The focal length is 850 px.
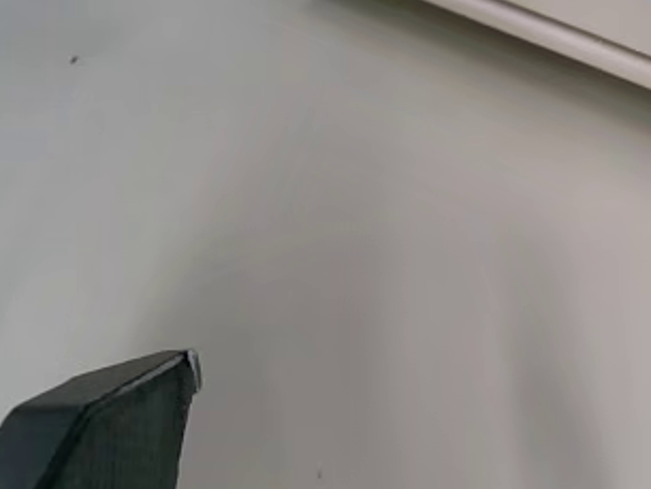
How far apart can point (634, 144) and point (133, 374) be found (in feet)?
0.725

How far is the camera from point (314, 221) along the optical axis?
10.10 inches

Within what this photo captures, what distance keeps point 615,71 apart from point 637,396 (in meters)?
0.104

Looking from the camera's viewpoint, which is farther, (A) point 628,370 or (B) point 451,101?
(B) point 451,101

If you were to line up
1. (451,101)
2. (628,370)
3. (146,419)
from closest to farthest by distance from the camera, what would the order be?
(146,419) < (628,370) < (451,101)

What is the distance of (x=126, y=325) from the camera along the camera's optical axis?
23.1 cm

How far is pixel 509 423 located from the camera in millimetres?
197

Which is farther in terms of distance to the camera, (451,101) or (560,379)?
(451,101)

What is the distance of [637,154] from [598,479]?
125 mm

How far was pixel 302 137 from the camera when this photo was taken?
11.43 inches

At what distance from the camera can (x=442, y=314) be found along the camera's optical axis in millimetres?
225

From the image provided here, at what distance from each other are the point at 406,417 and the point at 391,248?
0.060 metres

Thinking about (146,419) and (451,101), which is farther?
(451,101)

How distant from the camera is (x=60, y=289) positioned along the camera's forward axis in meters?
0.243

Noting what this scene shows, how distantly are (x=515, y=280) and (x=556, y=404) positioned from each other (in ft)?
0.145

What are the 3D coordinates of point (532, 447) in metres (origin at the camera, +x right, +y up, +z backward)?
(0.048, -0.048, -0.191)

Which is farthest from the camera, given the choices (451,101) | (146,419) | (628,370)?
(451,101)

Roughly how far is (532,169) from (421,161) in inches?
1.41

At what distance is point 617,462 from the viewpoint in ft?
0.605

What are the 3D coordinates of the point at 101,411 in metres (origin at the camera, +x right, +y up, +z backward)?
(-0.020, -0.015, -0.079)

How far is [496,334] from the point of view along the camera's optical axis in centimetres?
21.8

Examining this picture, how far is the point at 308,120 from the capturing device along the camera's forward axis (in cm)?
29.8

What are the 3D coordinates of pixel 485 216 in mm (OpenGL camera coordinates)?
(48, 8, -253)
